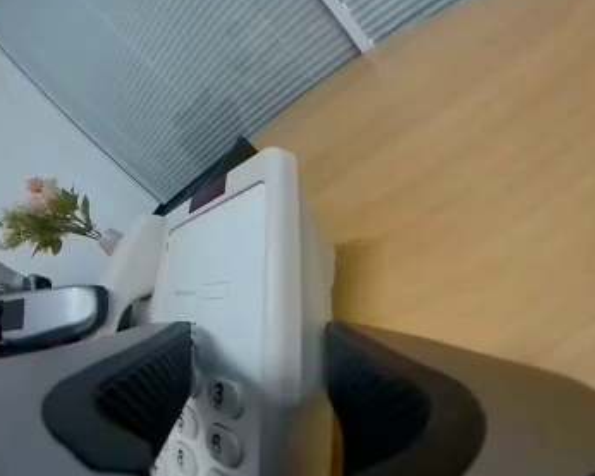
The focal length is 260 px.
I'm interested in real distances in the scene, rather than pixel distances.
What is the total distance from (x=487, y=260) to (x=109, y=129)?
1.24 m

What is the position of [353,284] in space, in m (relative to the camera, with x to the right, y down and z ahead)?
(0.037, 0.031, 0.173)

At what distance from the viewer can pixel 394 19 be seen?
0.50 m

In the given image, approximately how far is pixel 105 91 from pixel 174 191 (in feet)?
1.72

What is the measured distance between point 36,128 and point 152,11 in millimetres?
901

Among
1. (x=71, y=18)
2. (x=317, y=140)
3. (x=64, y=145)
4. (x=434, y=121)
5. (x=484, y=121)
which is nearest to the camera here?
(x=484, y=121)

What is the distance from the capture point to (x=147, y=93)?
2.371ft

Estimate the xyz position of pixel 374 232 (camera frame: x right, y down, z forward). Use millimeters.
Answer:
(55, -3, 189)

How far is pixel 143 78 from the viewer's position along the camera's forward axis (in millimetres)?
678

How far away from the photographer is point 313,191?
0.927ft

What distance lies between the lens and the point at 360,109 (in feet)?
1.15

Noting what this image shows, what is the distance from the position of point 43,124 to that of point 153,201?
2.271 feet

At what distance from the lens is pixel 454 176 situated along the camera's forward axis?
0.555 feet

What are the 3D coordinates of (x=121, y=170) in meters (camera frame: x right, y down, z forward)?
(-0.828, -0.301, 1.022)

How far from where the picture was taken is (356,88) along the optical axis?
1.371 feet

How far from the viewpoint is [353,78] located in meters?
0.48

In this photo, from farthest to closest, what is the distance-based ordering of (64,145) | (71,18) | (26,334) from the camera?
1. (64,145)
2. (71,18)
3. (26,334)

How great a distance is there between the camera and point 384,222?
0.19 metres

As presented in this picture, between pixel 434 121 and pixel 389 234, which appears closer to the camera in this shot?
pixel 389 234

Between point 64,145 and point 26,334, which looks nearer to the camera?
point 26,334

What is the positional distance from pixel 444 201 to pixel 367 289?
0.08m

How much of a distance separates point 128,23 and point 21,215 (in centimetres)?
69.4

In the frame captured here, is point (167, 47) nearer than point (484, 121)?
No
